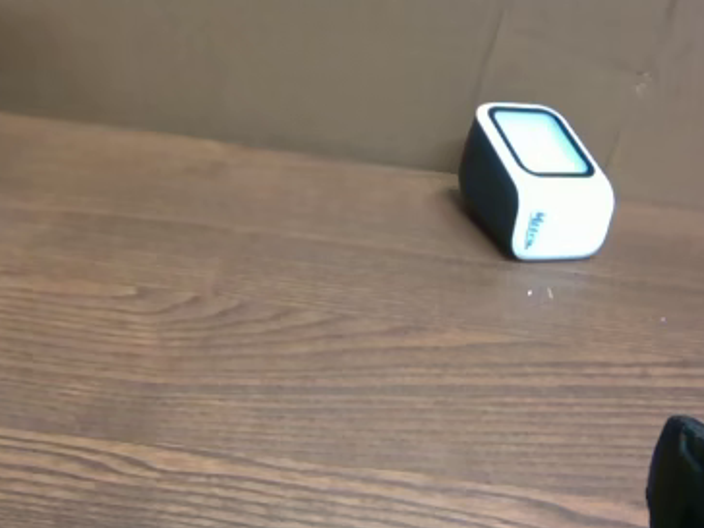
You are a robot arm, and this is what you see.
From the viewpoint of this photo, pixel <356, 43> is 23 inches away.
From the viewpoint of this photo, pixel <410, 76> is 23 inches away.
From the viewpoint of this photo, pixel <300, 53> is 23 inches away.
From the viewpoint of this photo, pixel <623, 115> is 24 inches away.
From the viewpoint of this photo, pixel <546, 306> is 18 inches away.
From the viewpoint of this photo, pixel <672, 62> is 23 inches away.
